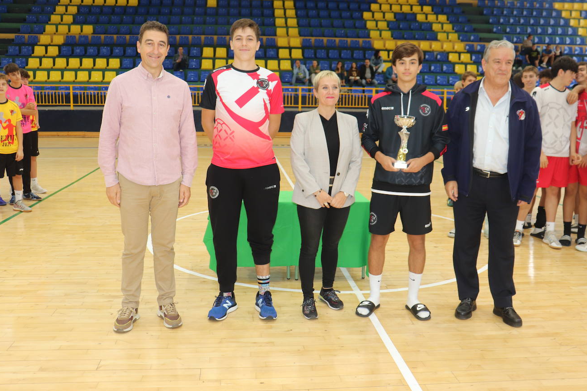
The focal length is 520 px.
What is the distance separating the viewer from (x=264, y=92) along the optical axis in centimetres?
337

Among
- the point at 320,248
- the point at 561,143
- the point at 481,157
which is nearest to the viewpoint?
the point at 481,157

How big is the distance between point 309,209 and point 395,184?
58 cm

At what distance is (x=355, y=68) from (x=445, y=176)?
13.0 metres

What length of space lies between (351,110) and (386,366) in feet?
41.9

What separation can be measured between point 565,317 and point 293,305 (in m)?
1.90

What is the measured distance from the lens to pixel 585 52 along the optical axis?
767 inches

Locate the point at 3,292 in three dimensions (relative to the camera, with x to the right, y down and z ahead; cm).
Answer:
(-216, 73, 391)

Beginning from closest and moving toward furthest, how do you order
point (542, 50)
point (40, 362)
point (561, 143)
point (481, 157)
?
point (40, 362)
point (481, 157)
point (561, 143)
point (542, 50)

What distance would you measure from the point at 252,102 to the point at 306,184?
0.63 metres

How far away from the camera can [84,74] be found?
16215 mm

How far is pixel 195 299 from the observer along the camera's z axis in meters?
3.89

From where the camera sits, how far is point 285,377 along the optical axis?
280cm

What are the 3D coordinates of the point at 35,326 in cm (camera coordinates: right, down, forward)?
(-166, 84, 337)

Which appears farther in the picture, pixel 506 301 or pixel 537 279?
pixel 537 279

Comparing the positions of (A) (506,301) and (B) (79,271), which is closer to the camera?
(A) (506,301)

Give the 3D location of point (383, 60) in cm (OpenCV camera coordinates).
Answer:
(302, -452, 1755)

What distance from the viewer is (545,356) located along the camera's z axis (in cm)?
307

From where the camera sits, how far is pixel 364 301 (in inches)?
145

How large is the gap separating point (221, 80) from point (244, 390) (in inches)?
73.0

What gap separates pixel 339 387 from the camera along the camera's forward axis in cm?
270

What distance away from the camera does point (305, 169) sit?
11.2 feet
